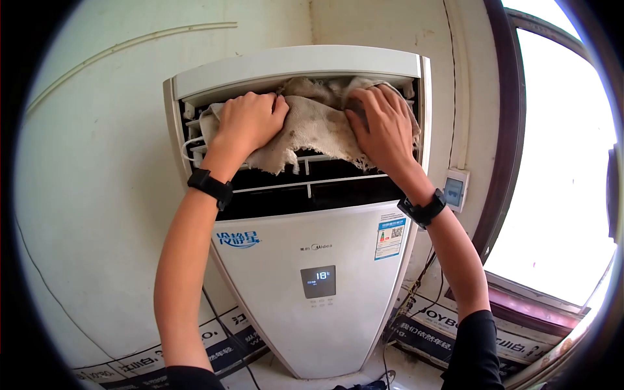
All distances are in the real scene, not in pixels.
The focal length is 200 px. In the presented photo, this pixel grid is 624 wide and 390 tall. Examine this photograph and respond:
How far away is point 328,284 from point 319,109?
378mm

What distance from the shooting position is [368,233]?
389 millimetres

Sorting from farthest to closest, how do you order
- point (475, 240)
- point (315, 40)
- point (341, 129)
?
1. point (315, 40)
2. point (475, 240)
3. point (341, 129)

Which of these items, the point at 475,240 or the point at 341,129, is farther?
the point at 475,240

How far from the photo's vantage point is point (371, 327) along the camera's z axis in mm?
574

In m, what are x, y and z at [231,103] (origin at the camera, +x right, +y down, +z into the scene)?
(-0.127, -0.135, 0.256)

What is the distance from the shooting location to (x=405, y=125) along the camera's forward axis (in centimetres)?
26.9

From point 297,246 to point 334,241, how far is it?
0.076 metres

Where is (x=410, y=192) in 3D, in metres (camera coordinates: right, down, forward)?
(0.136, -0.002, 0.264)

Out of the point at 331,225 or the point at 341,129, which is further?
the point at 331,225

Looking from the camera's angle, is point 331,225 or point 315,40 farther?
point 315,40

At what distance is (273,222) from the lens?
359 mm

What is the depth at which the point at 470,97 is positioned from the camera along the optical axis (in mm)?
408

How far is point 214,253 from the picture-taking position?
38.3cm

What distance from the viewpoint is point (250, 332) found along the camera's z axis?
883 millimetres

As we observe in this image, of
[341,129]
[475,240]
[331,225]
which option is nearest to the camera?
[341,129]

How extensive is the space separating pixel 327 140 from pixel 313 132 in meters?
0.024

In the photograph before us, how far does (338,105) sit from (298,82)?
75mm

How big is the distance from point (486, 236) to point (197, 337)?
821 mm

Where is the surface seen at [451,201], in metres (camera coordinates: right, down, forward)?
(0.433, 0.025, 0.530)

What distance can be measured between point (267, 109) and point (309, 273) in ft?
1.122

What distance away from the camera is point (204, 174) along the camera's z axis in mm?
200

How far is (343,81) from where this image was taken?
0.925ft
